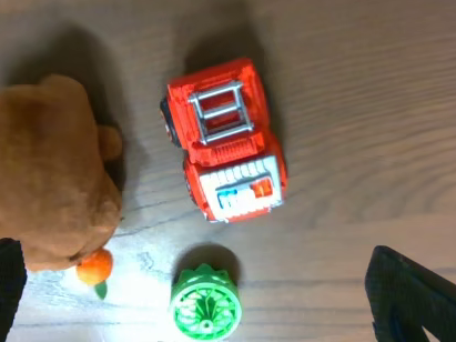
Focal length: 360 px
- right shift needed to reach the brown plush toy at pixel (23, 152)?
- No
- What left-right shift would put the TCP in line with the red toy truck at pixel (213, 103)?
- Right: 0.012 metres
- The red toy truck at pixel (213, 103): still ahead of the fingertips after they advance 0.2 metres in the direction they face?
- No
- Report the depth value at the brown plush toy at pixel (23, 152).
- 0.171 metres
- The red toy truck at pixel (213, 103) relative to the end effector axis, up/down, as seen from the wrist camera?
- Up: 0.011 metres
